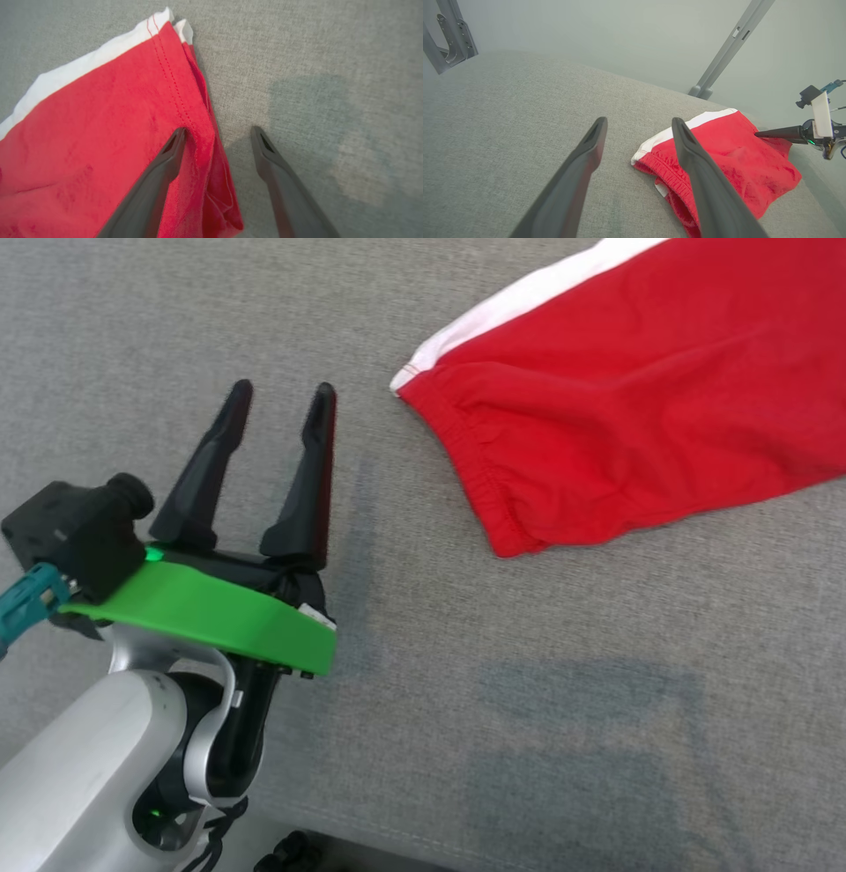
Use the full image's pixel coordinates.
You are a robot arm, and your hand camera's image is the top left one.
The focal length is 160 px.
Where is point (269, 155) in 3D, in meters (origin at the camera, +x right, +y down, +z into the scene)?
(0.028, 0.018, 0.078)

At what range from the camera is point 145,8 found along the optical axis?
12.9 centimetres

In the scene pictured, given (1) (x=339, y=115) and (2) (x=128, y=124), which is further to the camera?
(2) (x=128, y=124)

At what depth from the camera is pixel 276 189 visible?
68 mm

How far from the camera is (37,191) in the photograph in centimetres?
13.7

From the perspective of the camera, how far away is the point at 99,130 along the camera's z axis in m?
0.129

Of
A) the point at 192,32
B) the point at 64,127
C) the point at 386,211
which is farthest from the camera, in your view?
the point at 64,127

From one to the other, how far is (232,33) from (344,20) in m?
0.064

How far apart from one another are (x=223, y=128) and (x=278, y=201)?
0.050m

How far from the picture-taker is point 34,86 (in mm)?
158

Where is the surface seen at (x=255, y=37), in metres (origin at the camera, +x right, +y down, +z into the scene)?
(0.029, -0.050, 0.101)

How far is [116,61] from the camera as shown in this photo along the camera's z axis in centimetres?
12.7

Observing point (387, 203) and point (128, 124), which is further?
point (128, 124)

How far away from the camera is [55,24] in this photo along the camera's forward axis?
0.521 ft

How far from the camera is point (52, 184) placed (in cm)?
13.6

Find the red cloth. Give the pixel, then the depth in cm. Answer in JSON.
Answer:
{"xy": [99, 132], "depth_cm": 12.9}

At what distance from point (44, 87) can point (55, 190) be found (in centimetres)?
9.8

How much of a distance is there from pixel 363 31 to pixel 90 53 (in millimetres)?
196
